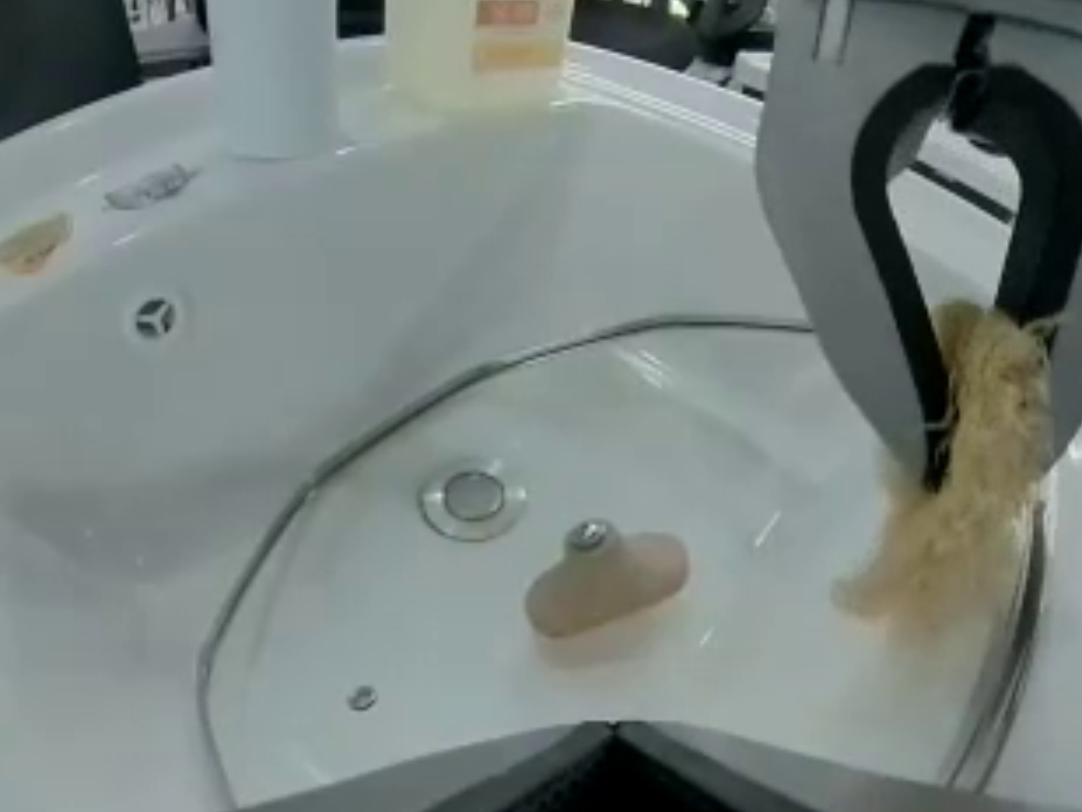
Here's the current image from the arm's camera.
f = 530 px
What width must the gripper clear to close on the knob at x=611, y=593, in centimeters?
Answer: 4.9 cm
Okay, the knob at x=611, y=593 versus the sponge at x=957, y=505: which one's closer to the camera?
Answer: the sponge
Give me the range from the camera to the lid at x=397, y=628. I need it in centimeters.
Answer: 24.0 cm
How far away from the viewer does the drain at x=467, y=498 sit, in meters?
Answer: 0.297 m
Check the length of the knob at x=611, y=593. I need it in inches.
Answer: 3.0 in
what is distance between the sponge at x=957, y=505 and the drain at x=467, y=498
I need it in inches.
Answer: 9.9 in
